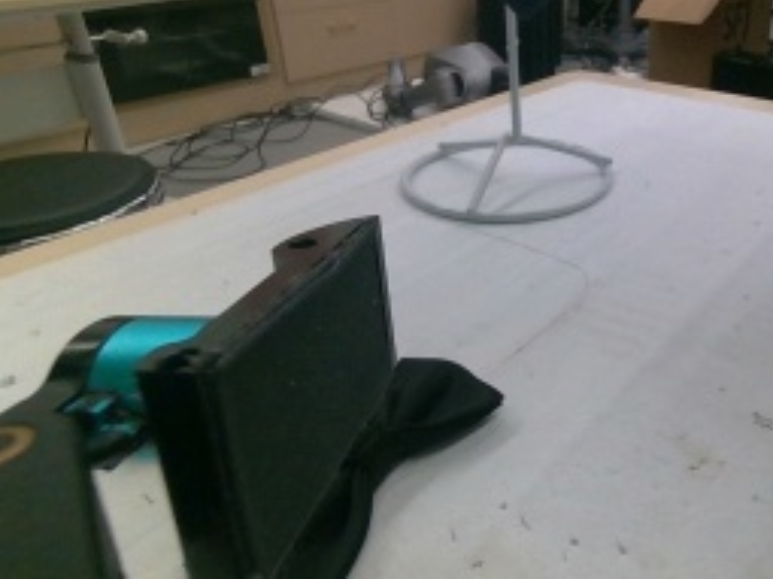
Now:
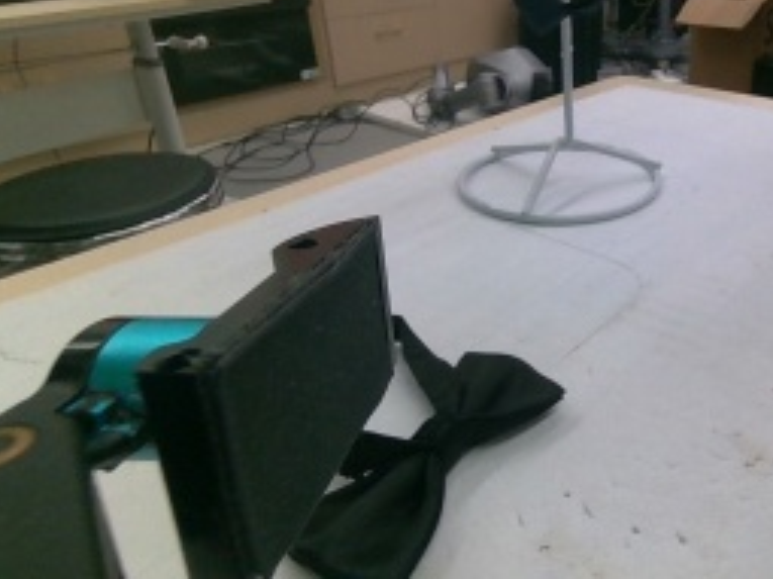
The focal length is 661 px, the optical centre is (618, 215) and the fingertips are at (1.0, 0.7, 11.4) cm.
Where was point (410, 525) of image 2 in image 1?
[332, 547]
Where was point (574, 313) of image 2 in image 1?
[517, 315]
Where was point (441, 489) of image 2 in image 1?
[367, 506]
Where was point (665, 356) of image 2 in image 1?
[610, 357]
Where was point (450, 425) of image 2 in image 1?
[378, 438]
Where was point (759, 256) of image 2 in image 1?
[709, 252]
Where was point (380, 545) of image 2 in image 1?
[298, 570]
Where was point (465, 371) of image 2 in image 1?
[399, 379]
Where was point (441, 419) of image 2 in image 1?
[369, 432]
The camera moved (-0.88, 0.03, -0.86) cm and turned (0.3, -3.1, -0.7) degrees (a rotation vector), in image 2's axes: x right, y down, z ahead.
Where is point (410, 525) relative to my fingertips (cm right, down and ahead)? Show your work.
Same point in image 1: (332, 547)
Lens distortion: small
Without the rotation = (332, 547) rotated by (-0.3, 3.1, 0.7) degrees = (369, 541)
Shift in x = 369 - 410 = -41 px
Pixels from centre = 369 - 618 = -249 px
Depth = (focal length * move right - pixels from centre * move ahead) / shift = (661 * (-0.88) - (-249) * (-0.86)) / (-41) = (-581.68 - 214.14) / (-41) = -795.82 / (-41) = 19.4 cm
Right of the camera = (x - centre x) * depth / focal length = (410 - 618) * 19.4 / 661 = -6.1 cm
Down from the camera = (y - centre y) * depth / focal length = (525 - 215) * 19.4 / 661 = 9.1 cm
From the fingertips = (right, down, depth) - fingertips = (-6.1, 9.1, 19.4) - (1.0, 0.7, 11.4) = (-7.1, 8.4, 8.0) cm
Between the fingers? no
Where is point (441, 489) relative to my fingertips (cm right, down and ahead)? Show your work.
Same point in image 1: (367, 506)
Lens distortion: small
Without the rotation = (367, 506) rotated by (-0.3, 3.1, 0.7) degrees = (403, 502)
Shift in x = 403 - 441 = -38 px
Pixels from centre = 403 - 618 = -215 px
Depth = (focal length * move right - pixels from centre * move ahead) / shift = (661 * (-0.88) - (-215) * (-0.86)) / (-38) = (-581.68 - 184.9) / (-38) = -766.58 / (-38) = 20.2 cm
Right of the camera ≈ -5.5 cm
Down from the camera ≈ 8.5 cm
From the fingertips = (right, down, depth) - fingertips = (-5.5, 8.5, 20.2) - (1.0, 0.7, 11.4) = (-6.5, 7.8, 8.8) cm
Between the fingers? no
